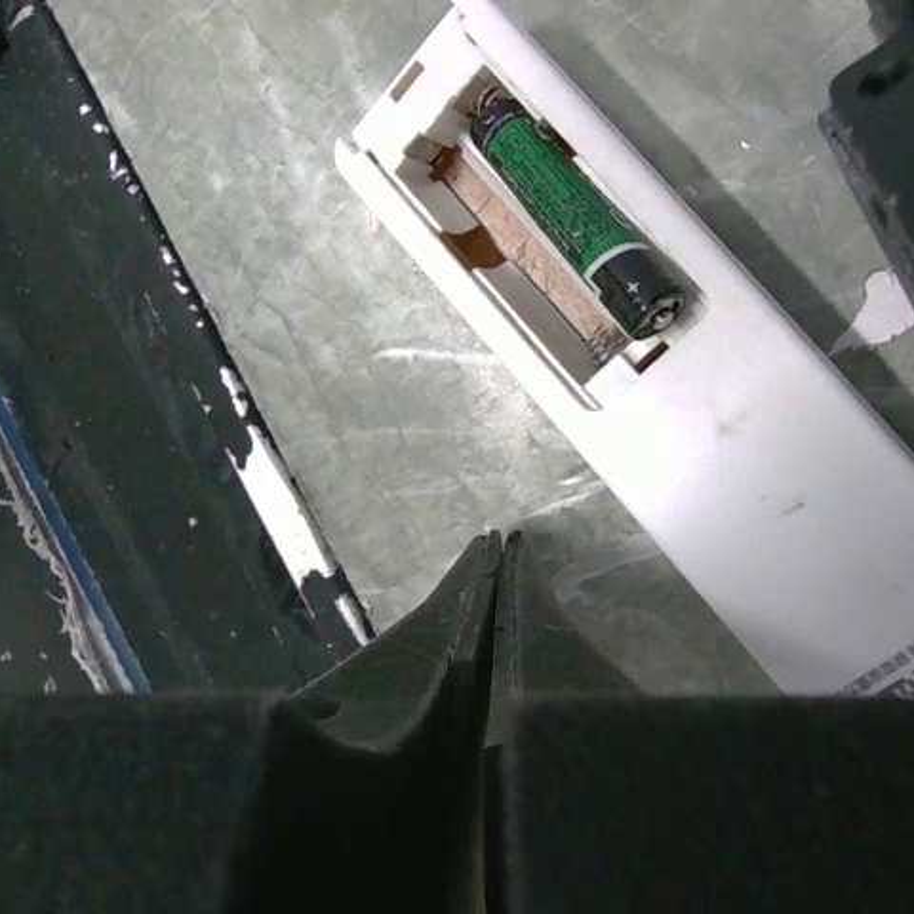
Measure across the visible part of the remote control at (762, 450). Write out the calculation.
Physical size ≈ 3.5 cm
Endpoints: (659, 546), (843, 377)
Size in pixels = sqrt((843 - 659)^2 + (546 - 377)^2) = 250 px
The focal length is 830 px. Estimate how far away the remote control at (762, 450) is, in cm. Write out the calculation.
Distance = focal length * physical size / size in pixels = 830 * 3.5 / 250 = 11.6 cm
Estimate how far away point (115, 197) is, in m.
0.17
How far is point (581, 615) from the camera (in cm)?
15.1
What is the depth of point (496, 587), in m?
0.12
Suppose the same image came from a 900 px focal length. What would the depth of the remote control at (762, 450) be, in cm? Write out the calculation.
Distance = focal length * physical size / size in pixels = 900 * 3.5 / 250 = 12.6 cm
